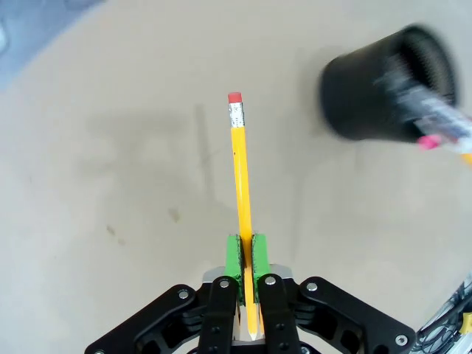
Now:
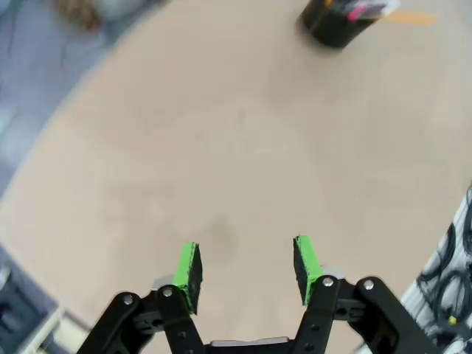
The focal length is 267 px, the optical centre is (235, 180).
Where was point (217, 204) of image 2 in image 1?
[123, 309]
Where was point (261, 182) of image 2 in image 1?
hidden
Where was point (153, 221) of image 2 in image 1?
[54, 301]
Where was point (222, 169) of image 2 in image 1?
[134, 277]
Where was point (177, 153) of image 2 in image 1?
[83, 244]
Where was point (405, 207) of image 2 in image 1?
hidden
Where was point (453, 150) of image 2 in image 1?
[435, 282]
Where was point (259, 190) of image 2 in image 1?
hidden
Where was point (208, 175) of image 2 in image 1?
[116, 279]
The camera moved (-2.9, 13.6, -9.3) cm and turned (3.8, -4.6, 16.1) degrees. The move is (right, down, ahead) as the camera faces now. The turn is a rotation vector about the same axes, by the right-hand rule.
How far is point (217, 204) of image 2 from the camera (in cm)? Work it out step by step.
In image 1: (123, 309)
Lens distortion: too large to triangulate
Depth by eye ≈ 31.5 cm
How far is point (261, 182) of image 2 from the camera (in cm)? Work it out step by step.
In image 1: hidden, so can't triangulate
Depth by eye ≈ 32.1 cm
